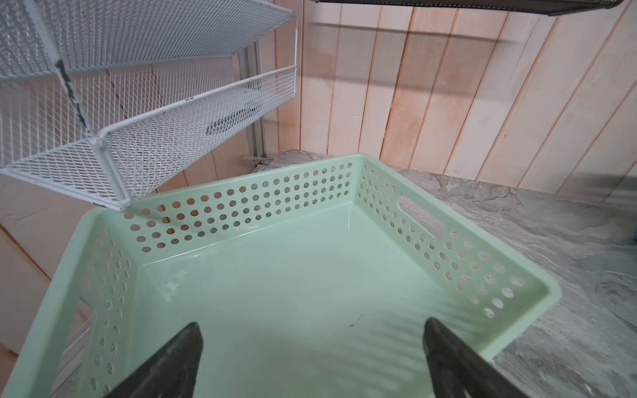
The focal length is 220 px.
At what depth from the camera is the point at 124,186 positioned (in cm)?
13.4

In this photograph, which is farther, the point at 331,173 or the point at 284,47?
the point at 284,47

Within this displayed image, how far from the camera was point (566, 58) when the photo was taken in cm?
34.9

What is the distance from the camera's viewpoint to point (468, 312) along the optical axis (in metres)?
0.237

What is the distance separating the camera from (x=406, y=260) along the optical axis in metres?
0.292

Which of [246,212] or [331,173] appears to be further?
[331,173]

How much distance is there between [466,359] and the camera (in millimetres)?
69

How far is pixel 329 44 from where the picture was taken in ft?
1.378

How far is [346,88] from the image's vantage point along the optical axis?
45.0cm

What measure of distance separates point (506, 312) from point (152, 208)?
1.192 feet

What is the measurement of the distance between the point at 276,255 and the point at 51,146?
0.741ft

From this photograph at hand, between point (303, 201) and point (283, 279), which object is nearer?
point (283, 279)

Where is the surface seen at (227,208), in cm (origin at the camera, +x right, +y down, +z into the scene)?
(-10.7, 0.5, 28.3)

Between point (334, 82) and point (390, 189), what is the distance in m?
0.264

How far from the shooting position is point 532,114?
0.393m

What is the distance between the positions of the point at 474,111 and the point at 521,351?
369 mm

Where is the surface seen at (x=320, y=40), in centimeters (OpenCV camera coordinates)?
(1.5, -28.9, 42.0)

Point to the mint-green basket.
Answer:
(241, 206)
